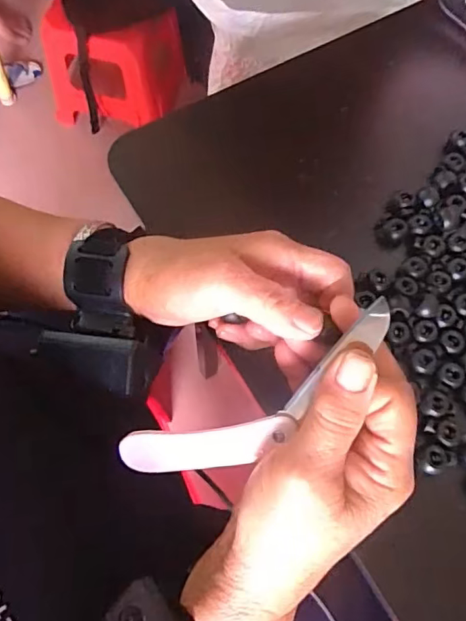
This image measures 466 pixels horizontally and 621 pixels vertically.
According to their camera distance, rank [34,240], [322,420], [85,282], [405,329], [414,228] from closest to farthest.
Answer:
1. [322,420]
2. [85,282]
3. [34,240]
4. [405,329]
5. [414,228]

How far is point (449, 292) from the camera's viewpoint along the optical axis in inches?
13.59

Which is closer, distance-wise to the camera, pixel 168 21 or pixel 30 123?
pixel 168 21

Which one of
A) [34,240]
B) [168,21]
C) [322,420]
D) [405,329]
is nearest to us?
[322,420]

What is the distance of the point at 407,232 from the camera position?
36.4 cm

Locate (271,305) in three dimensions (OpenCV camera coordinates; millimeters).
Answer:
(18, -3, 240)

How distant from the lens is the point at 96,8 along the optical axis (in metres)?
1.14

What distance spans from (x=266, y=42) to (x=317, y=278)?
0.45 metres

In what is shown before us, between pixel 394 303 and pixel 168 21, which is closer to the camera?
pixel 394 303

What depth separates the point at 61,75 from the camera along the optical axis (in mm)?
1245

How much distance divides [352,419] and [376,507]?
1.53 inches

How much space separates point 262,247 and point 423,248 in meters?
0.16

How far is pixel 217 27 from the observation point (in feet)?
1.93

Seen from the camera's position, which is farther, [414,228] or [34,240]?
[414,228]

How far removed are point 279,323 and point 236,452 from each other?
0.223 feet

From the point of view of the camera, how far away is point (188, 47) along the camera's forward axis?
45.04 inches

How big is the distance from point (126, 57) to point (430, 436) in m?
1.14

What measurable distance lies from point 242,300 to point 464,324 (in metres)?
0.18

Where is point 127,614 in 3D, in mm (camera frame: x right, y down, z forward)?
(-46, 132, 219)

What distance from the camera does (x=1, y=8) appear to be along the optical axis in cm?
150.6

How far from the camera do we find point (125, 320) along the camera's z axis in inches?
11.25

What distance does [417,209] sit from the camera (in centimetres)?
36.9

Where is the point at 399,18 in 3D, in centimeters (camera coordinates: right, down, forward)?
(15.7, -27.5, 46.4)
